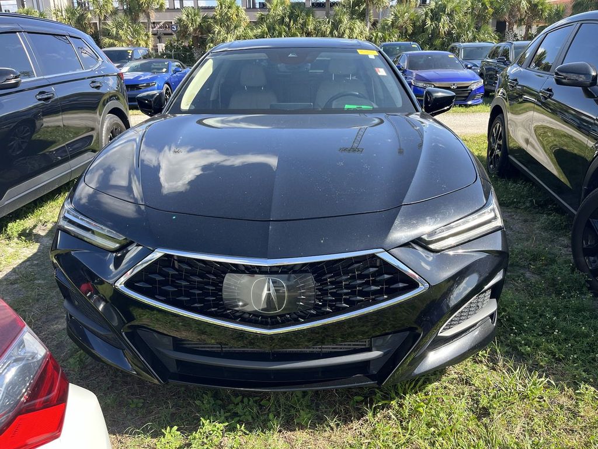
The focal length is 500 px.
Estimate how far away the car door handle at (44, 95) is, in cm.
428.1
